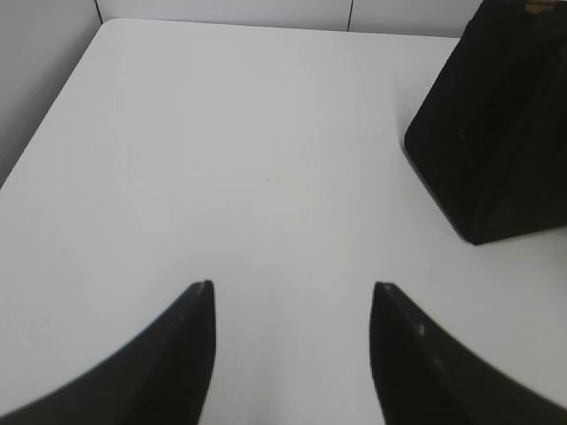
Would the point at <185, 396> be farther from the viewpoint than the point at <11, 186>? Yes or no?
No
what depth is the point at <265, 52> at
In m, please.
Roughly 0.621m
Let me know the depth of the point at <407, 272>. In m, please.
Roughly 0.395m
